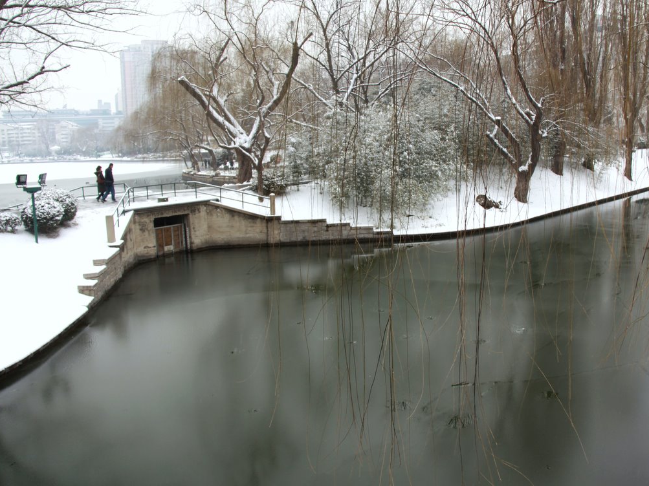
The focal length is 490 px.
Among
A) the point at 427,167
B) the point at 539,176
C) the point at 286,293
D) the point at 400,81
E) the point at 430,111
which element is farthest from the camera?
the point at 427,167

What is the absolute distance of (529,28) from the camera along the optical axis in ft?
7.92

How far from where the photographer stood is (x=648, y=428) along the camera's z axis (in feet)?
17.2

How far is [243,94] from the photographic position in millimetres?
21031

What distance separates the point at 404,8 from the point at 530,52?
0.75m

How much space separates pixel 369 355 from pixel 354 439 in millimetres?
2017

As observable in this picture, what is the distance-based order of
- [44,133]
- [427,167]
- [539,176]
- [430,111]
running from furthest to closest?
[44,133] > [427,167] > [430,111] > [539,176]

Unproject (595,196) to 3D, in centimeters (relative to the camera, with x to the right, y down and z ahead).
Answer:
(157, -27, 284)

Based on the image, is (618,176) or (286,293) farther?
(286,293)

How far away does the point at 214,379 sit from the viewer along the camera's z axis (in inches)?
273

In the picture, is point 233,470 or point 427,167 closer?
point 233,470

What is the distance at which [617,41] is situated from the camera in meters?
2.62

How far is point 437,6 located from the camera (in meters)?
2.39

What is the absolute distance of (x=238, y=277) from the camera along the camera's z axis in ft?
40.1

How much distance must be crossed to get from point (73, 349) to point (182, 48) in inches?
512

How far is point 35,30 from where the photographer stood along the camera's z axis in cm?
1026

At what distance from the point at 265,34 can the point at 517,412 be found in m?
13.7

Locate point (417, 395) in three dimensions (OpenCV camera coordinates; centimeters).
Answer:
(113, 185, 596)

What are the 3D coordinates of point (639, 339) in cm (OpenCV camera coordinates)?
(390, 120, 609)

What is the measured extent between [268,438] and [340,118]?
12.3 ft

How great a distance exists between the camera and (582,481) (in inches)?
186

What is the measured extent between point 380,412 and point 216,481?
184cm

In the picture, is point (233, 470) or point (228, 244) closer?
point (233, 470)
